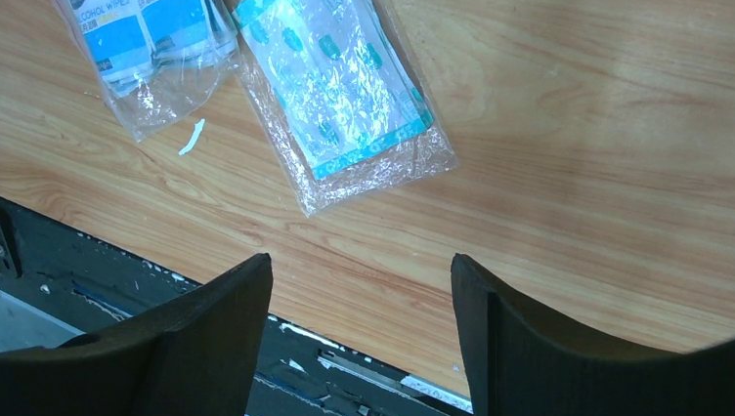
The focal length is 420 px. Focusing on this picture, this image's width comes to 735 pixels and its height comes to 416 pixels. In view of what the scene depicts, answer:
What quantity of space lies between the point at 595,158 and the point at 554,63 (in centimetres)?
4.1

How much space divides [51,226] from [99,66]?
0.595 ft

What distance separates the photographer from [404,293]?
0.760 ft

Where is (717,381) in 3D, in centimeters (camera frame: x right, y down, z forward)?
(3.1, 1.5, 3.6)

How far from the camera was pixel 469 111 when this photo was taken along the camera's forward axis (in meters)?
0.18

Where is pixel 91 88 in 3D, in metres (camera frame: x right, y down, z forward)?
(-0.169, -0.074, 0.260)

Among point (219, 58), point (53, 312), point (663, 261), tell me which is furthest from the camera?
point (53, 312)

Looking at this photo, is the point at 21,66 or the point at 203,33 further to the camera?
the point at 21,66

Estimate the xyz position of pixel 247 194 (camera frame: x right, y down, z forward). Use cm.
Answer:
(-6.9, -0.8, 24.6)

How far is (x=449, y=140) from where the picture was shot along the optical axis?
0.18 meters

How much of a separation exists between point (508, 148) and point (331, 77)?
0.08 m

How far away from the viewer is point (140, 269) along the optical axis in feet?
1.06

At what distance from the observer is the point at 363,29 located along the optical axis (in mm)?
174

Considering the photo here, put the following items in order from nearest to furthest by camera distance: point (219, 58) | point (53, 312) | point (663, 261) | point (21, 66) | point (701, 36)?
point (701, 36), point (663, 261), point (219, 58), point (21, 66), point (53, 312)

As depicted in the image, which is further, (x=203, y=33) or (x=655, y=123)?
(x=203, y=33)

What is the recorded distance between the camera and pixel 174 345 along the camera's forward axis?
78 mm

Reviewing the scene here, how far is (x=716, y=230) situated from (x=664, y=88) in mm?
61

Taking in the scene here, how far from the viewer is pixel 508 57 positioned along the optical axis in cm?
16.1

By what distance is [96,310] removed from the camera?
0.37m

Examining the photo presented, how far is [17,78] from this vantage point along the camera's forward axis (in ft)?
0.93

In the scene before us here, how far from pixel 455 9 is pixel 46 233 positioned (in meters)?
0.37

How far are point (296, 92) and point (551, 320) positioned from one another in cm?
15.4

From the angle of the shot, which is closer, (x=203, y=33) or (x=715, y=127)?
(x=715, y=127)
